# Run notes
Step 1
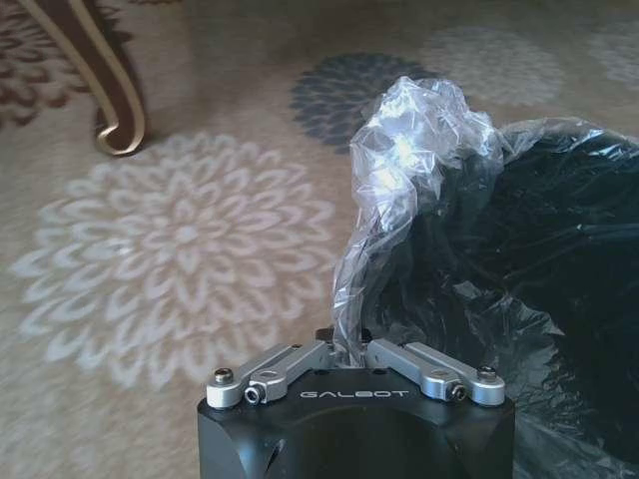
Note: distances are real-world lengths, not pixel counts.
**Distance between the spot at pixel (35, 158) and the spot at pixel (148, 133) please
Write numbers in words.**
eighteen centimetres

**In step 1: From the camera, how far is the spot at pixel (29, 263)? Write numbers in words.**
fifty-four centimetres

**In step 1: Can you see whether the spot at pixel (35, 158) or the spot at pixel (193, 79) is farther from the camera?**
the spot at pixel (193, 79)

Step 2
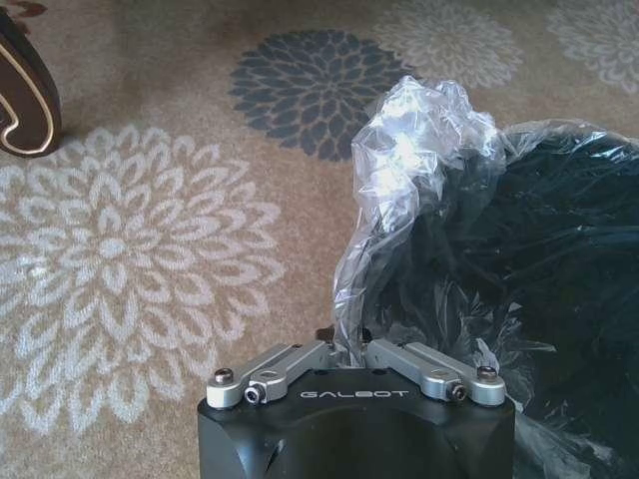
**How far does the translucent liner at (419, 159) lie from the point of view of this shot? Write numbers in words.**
eighteen centimetres

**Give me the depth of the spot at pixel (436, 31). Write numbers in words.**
eighty-eight centimetres

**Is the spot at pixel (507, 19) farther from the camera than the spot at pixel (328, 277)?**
yep

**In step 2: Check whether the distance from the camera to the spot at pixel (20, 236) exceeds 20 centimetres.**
yep

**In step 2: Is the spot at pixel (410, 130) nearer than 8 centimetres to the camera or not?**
nope

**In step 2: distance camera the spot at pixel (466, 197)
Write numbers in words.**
twenty centimetres

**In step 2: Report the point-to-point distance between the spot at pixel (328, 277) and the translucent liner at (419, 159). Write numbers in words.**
thirty-seven centimetres

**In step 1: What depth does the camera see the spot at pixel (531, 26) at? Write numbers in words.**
one hundred four centimetres

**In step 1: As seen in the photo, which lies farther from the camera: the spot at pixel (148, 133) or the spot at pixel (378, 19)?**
the spot at pixel (378, 19)

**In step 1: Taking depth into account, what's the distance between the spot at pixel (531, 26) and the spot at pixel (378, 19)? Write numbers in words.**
forty-two centimetres

